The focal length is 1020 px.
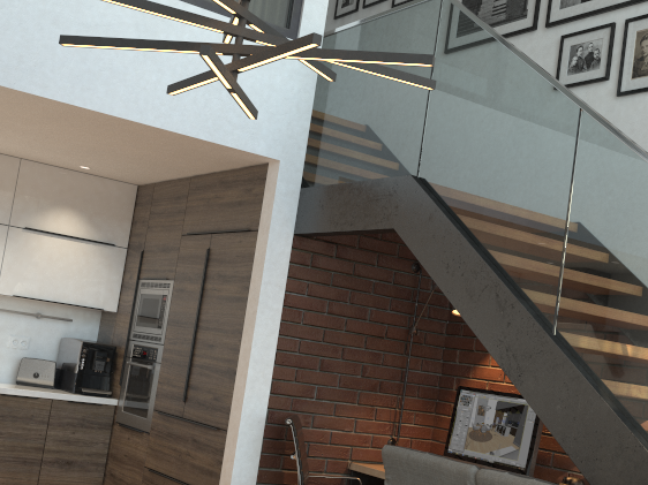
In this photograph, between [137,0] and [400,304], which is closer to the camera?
[137,0]

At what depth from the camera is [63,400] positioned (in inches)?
274

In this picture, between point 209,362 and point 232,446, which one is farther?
point 209,362

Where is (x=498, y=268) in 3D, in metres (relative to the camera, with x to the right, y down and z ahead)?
(0.76, 0.11, 4.40)

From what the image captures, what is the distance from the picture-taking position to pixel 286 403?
5803 mm

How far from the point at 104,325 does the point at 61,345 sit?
13.3 inches

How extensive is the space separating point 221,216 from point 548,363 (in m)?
2.85

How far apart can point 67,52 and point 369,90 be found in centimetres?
157

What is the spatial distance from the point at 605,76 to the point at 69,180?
3.78 metres

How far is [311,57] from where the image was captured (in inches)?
106

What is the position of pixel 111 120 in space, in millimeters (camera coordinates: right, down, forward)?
(-1113, -640, 5416)

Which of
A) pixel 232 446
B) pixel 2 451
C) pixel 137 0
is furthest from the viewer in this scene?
pixel 2 451

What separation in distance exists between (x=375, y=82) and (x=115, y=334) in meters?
3.02

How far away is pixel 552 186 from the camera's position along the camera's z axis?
421 centimetres

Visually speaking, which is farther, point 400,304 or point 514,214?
point 400,304

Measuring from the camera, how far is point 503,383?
19.4 feet

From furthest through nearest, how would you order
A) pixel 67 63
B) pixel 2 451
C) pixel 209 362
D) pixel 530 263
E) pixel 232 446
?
pixel 2 451
pixel 209 362
pixel 232 446
pixel 67 63
pixel 530 263

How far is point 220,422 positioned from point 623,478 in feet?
9.19

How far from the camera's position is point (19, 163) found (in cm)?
711

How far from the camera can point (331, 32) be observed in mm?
5993

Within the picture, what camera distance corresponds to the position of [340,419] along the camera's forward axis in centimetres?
600

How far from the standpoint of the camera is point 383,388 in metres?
6.17

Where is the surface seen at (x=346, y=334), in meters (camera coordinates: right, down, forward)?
(0.13, 0.55, 6.03)
